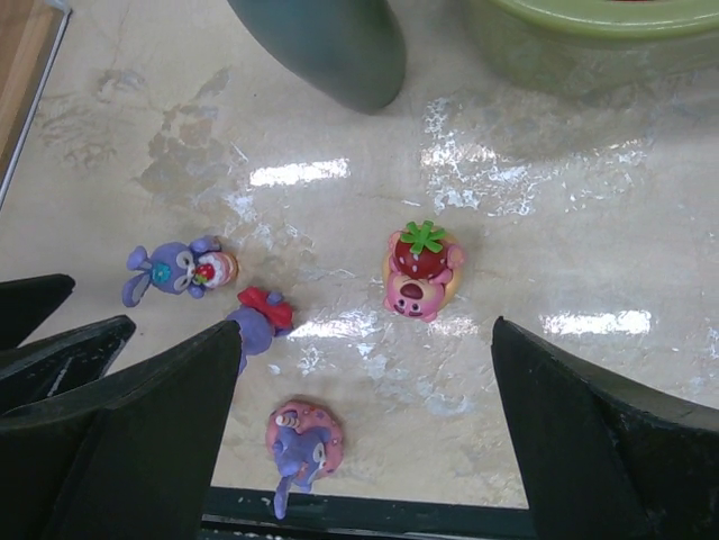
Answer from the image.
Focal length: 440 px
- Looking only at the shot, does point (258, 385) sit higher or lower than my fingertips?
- Lower.
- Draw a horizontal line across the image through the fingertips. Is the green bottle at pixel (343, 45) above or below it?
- Above.
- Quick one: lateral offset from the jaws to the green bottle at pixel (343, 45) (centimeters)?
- Left by 1 cm.
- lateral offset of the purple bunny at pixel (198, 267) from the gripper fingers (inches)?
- Left by 5 in.
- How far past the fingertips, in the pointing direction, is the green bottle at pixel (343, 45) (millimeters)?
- 126 mm.
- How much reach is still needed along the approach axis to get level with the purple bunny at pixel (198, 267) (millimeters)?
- 128 mm.
